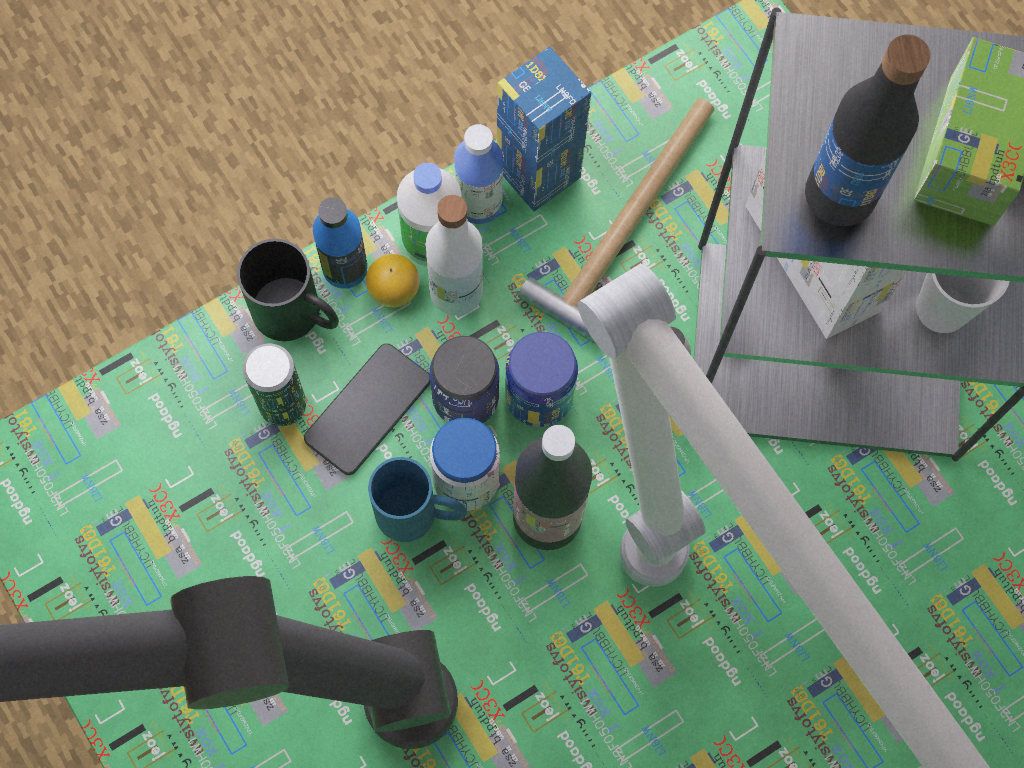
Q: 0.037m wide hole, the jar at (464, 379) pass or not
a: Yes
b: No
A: b
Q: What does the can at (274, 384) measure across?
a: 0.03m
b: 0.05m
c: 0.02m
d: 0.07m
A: b
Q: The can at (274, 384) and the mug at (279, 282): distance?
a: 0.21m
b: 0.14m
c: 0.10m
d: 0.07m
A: a
